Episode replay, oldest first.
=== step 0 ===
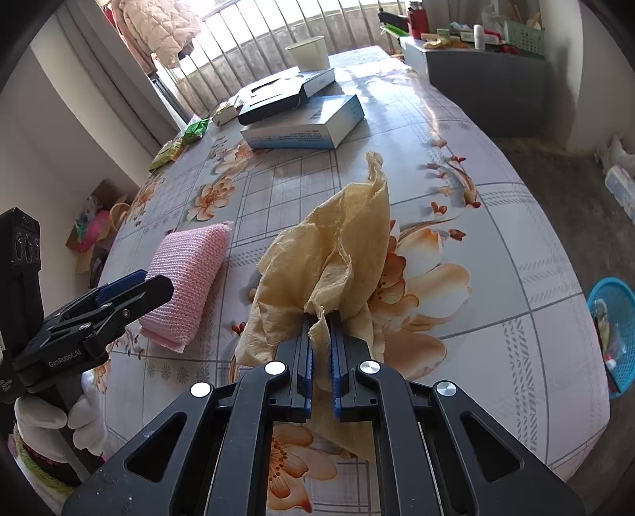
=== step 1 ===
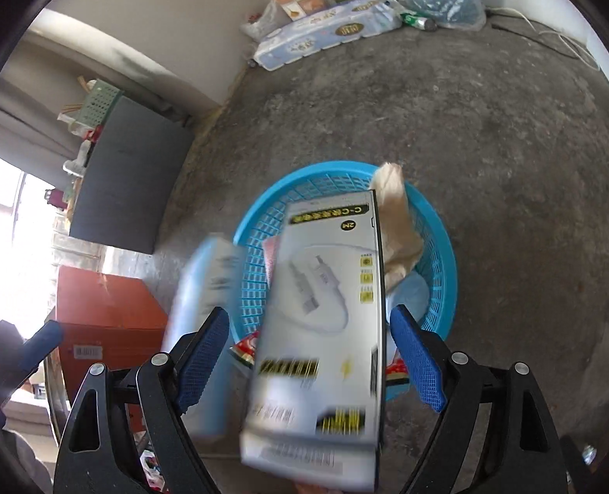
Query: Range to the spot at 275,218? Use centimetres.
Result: ~30.8 cm
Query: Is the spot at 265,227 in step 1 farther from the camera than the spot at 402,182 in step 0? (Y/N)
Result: Y
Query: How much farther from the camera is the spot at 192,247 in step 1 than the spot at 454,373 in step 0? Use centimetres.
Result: 61.1 cm
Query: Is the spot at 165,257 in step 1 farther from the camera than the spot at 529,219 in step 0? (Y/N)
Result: Y
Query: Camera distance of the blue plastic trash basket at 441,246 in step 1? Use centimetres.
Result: ~16.8 cm
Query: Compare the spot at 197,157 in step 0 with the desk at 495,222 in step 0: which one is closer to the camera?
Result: the desk at 495,222 in step 0
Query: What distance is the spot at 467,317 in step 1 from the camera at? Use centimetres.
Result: ~30.4 cm
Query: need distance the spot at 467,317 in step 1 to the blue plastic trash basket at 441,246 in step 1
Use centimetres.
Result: ~23.4 cm
